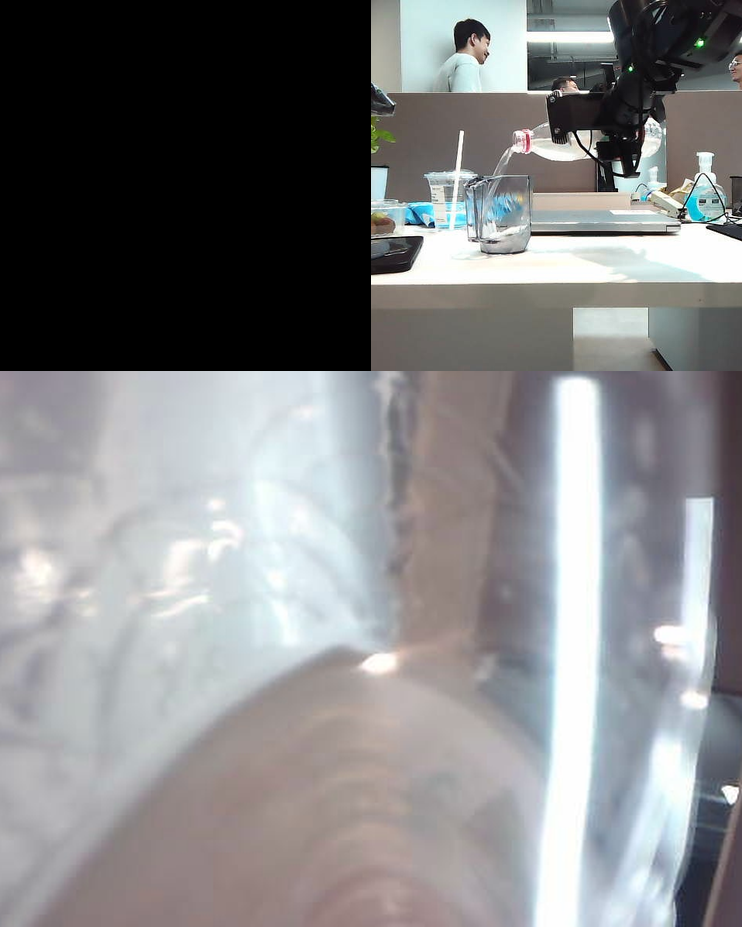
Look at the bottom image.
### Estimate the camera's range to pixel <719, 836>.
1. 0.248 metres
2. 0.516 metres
2

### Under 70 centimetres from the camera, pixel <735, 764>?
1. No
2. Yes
2

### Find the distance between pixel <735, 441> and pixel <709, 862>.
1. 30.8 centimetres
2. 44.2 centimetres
1

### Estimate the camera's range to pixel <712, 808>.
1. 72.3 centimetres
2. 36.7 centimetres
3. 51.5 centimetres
3

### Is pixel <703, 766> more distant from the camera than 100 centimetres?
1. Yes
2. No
2

